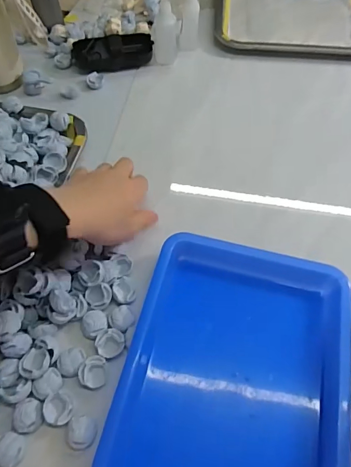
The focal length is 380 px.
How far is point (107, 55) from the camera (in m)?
0.524
